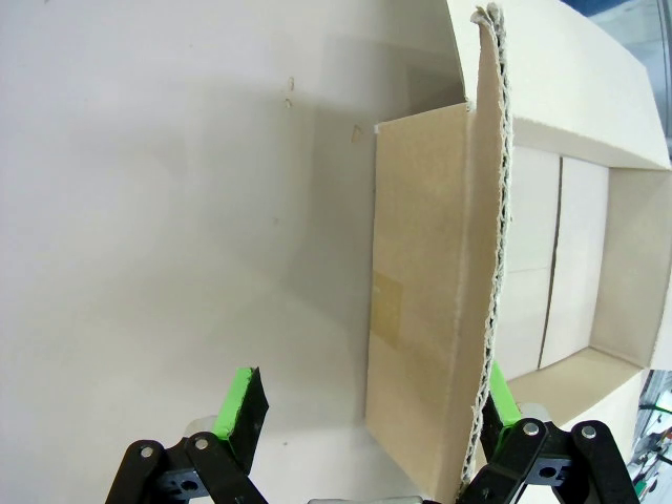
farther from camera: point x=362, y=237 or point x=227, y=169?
Point x=362, y=237
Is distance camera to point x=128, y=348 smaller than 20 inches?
Yes
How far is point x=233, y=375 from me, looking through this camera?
10.2 inches
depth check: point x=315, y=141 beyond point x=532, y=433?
Yes
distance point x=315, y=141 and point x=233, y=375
6.8 inches
